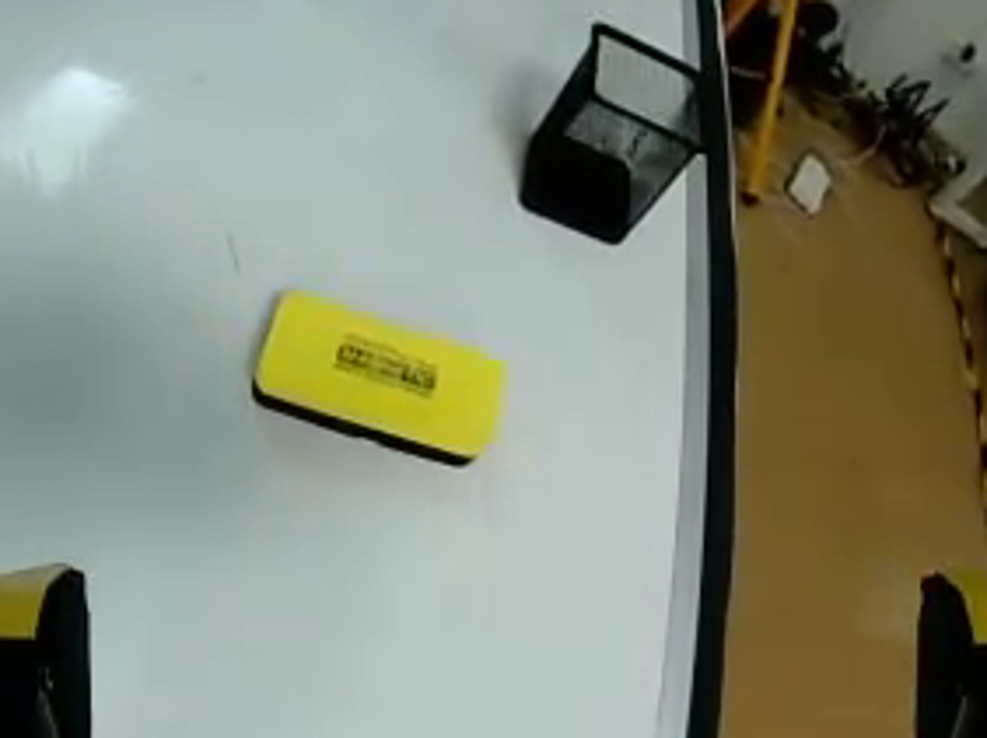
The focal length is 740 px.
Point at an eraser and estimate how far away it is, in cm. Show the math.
Location: (376, 379)
Endpoints: (260, 339), (499, 419)
Apparent size = sqrt((499 - 260)**2 + (419 - 339)**2) = 252 px
True size ~ 11.3 cm
Distance = focal length * true size / apparent size = 740 * 11.3 / 252 = 33.2 cm
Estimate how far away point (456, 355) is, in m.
0.34
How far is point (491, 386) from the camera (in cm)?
33.9
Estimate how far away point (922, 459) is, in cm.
162.9
